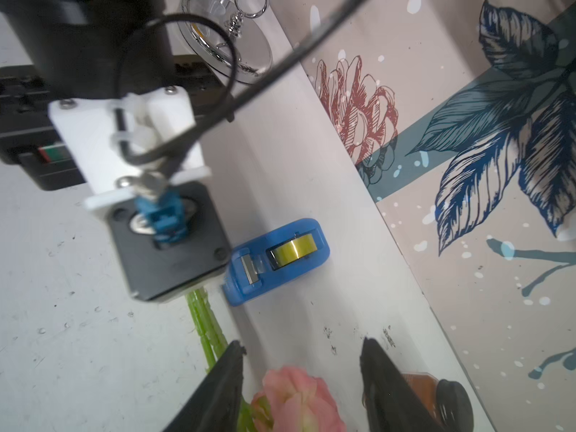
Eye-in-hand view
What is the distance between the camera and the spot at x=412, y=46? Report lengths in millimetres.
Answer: 395 millimetres
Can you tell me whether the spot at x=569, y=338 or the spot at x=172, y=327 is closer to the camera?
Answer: The spot at x=172, y=327
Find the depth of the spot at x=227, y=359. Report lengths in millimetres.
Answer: 82 millimetres
